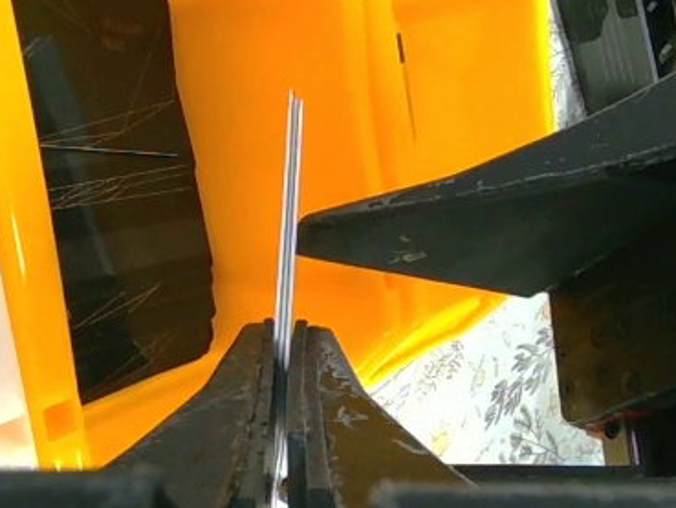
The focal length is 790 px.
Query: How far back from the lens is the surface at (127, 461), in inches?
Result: 3.3 in
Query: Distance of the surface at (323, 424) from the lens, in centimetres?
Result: 9.4 cm
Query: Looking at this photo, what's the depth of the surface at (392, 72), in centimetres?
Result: 23.1 cm
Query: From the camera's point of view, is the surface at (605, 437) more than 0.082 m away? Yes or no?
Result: yes
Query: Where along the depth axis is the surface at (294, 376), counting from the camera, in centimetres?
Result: 11.3 cm
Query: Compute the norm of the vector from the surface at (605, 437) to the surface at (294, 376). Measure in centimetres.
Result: 11.8 cm
